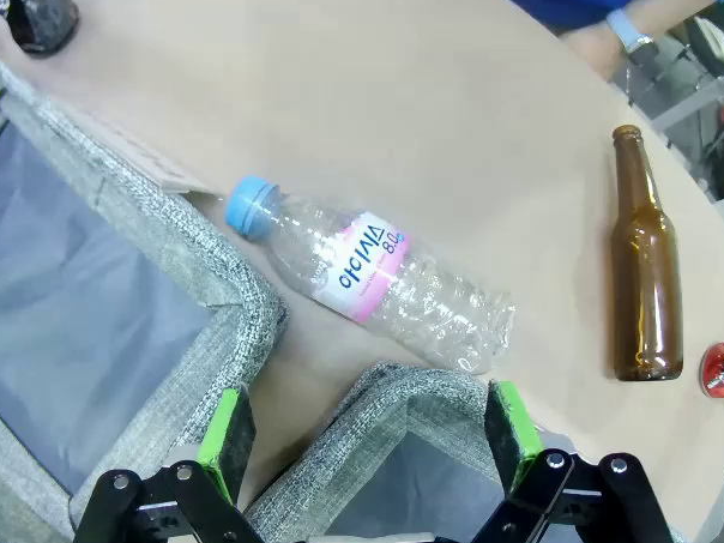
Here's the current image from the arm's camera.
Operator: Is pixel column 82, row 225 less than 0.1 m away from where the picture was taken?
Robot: No
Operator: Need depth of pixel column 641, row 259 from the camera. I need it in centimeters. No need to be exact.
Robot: 26 cm
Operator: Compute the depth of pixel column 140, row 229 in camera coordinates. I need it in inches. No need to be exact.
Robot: 9 in
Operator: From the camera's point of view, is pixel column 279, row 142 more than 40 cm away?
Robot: No
